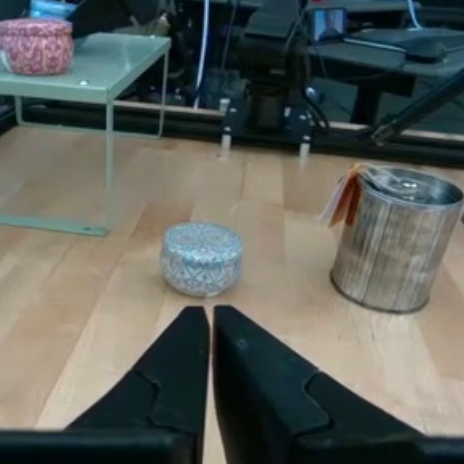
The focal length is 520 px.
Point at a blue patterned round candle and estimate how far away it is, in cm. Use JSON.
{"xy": [201, 254], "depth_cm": 37.3}
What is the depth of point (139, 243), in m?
0.458
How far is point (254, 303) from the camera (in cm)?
38.5
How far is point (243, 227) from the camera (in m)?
0.497
